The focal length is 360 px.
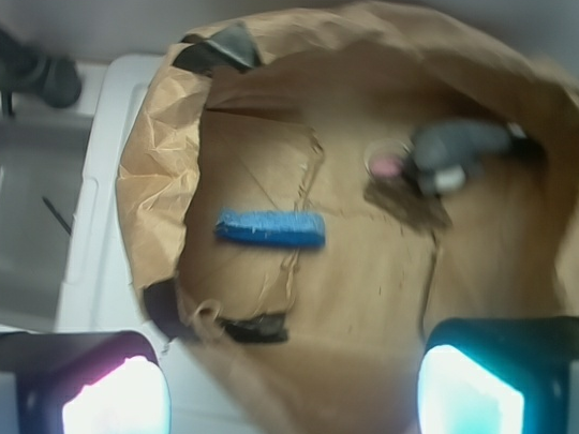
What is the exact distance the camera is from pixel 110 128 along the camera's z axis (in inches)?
11.34

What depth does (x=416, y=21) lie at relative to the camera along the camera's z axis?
0.626ft

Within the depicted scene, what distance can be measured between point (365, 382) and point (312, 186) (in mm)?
144

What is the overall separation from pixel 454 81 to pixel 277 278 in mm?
175

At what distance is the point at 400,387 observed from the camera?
23.6cm

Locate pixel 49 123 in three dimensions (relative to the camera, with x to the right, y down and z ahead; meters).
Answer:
(-0.226, -0.089, 0.319)

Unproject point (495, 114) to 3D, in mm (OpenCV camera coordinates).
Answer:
(132, -66, 224)

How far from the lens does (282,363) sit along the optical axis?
24.5cm

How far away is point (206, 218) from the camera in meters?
0.27

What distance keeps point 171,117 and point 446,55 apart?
153mm

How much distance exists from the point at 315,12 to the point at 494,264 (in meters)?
0.20

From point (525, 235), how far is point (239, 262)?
203 mm

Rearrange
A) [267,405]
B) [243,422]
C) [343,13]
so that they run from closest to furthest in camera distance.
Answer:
[267,405], [343,13], [243,422]

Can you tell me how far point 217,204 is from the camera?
0.28 meters

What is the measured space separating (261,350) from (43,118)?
293 millimetres

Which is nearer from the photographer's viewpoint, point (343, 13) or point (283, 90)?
point (343, 13)

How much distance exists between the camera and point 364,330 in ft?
0.84

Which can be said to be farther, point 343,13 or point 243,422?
point 243,422

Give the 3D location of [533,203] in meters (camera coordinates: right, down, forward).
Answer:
(0.164, -0.010, 0.234)

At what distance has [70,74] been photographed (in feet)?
0.99

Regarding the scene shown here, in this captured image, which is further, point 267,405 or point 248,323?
point 248,323

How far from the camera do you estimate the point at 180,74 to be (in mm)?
159

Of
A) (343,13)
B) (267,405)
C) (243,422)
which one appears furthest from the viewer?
(243,422)
